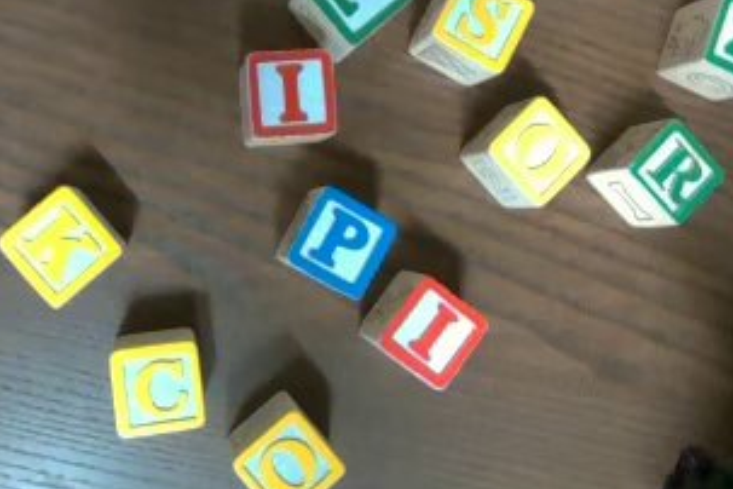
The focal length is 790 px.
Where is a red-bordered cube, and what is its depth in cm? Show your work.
Location: (422, 325)
Opposite edges: (400, 361), (449, 293)
Span in the image = √((449 - 400)² + (361 - 293)²) = 84 px
True span ≈ 3.0 cm
Distance = focal length · true span / span in the image = 790 · 3.0 / 84 = 28.2 cm
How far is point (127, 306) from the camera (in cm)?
29.2
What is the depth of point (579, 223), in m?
0.315
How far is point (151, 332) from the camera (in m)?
0.283
